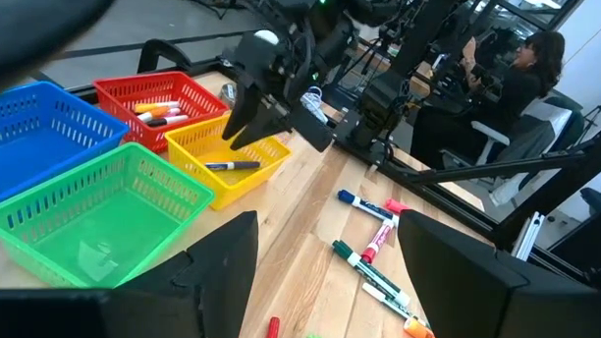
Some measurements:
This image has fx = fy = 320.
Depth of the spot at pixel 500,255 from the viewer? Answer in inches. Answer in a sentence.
The distance from the camera to the spot at pixel 500,255 is 2.8 inches.
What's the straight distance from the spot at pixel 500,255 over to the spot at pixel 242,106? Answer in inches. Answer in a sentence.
Measured in 3D, the distance from the spot at pixel 500,255 to the spot at pixel 242,106 is 14.3 inches.
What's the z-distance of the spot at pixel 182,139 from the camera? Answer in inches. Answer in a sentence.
The distance from the camera to the spot at pixel 182,139 is 16.1 inches.
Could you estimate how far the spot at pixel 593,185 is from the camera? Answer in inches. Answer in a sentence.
Measured from the camera, the spot at pixel 593,185 is 129.8 inches away.
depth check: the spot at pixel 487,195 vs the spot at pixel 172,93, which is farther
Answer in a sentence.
Of the spot at pixel 487,195 and the spot at pixel 172,93, the one sitting further away is the spot at pixel 487,195.
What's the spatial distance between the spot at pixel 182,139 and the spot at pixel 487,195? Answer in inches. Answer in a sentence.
A straight line from the spot at pixel 182,139 to the spot at pixel 487,195 would be 96.3 inches long.
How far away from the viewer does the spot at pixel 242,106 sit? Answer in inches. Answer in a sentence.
Looking through the camera, the spot at pixel 242,106 is about 15.8 inches away.
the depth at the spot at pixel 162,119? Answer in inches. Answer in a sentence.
Seen from the camera, the spot at pixel 162,119 lies at a depth of 18.1 inches.
